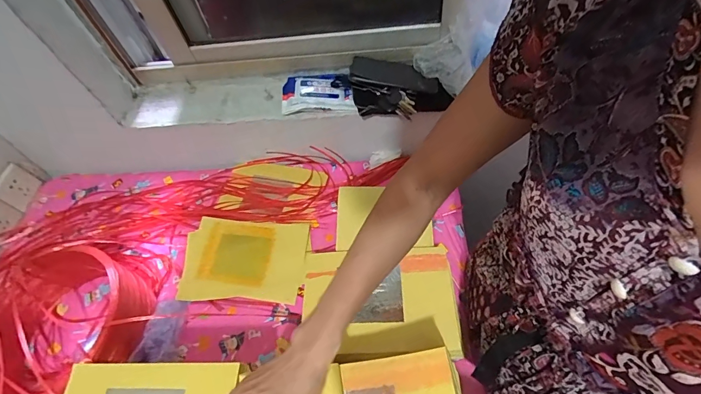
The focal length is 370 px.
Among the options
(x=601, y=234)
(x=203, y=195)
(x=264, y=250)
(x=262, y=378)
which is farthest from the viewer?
(x=203, y=195)

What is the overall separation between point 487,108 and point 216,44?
61.9 cm

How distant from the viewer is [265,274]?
0.71 m

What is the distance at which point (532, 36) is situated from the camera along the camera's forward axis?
26.5 centimetres

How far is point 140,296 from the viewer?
68.1 centimetres

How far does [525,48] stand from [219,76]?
687 millimetres

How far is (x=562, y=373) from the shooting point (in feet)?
1.26

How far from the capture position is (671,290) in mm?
209

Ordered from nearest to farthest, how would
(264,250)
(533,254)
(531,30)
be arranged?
1. (531,30)
2. (533,254)
3. (264,250)

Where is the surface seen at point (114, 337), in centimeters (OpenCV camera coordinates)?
(-38.5, 22.9, 60.7)

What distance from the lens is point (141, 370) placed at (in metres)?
0.47

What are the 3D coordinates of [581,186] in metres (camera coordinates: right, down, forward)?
(0.154, -0.007, 0.247)

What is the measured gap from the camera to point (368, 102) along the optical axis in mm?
692

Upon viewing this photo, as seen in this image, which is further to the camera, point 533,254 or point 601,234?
point 533,254

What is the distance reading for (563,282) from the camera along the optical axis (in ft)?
0.96

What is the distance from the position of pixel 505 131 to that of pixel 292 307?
0.49 metres

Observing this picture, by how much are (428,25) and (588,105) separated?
49.9 centimetres

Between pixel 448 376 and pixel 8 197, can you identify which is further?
pixel 8 197

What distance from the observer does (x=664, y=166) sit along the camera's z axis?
19.5 centimetres

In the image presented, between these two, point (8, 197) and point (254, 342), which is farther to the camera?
point (8, 197)

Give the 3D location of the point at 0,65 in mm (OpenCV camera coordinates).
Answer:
(-695, -260, 738)

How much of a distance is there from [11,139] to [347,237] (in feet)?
2.79

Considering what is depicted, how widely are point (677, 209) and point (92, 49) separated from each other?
0.96 metres
